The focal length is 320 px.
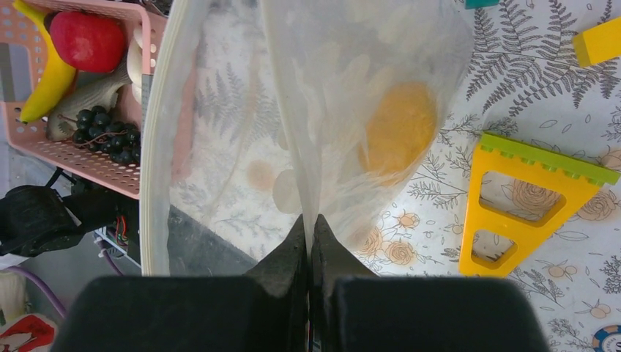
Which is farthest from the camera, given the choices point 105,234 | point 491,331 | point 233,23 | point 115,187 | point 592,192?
point 105,234

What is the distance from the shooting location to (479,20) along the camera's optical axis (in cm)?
26.8

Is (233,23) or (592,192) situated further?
(233,23)

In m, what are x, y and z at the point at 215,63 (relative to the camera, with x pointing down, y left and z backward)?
(-0.142, 0.120, -0.386)

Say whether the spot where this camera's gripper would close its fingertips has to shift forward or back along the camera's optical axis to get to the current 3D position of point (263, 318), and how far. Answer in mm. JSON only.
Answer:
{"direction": "back", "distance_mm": 112}

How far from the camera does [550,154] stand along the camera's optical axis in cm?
24.9

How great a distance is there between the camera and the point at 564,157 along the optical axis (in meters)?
0.246

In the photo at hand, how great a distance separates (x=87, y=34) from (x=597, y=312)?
61.7 cm

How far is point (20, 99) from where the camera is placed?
1.551 ft

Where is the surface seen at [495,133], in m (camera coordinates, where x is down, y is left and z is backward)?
(-0.041, -0.162, -0.281)

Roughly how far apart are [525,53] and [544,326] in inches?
9.89

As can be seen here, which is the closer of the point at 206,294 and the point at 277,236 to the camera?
the point at 206,294

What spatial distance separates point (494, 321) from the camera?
0.030 meters

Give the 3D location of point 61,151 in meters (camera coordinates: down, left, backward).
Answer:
(-0.042, 0.371, -0.461)

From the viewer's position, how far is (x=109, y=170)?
1.377ft

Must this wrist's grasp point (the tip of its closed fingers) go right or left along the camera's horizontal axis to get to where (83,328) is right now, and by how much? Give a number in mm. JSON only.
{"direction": "left", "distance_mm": 21}

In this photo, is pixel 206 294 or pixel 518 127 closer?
pixel 206 294

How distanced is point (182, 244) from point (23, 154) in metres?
0.413

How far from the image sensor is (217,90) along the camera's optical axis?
394 millimetres

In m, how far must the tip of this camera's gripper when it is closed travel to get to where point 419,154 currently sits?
0.191

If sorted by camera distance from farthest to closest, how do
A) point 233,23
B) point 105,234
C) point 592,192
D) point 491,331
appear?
point 105,234 > point 233,23 > point 592,192 > point 491,331

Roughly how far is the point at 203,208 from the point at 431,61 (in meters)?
0.342

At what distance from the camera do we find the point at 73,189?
0.543 meters

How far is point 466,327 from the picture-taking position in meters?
0.030

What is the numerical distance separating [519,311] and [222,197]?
422 mm

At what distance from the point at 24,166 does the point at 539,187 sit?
0.836m

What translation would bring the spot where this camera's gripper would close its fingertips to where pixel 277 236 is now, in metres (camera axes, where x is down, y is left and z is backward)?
(0.054, 0.046, -0.256)
